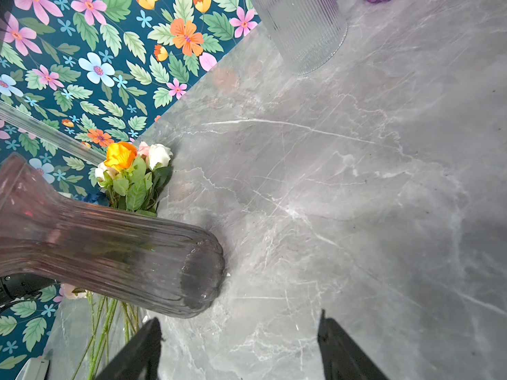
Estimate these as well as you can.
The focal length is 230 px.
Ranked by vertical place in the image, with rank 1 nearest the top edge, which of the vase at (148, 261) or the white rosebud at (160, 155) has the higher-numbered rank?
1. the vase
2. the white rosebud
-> 1
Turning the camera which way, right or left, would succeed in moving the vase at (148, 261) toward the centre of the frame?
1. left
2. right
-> 1
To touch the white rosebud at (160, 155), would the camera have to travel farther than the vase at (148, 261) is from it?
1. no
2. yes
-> 2
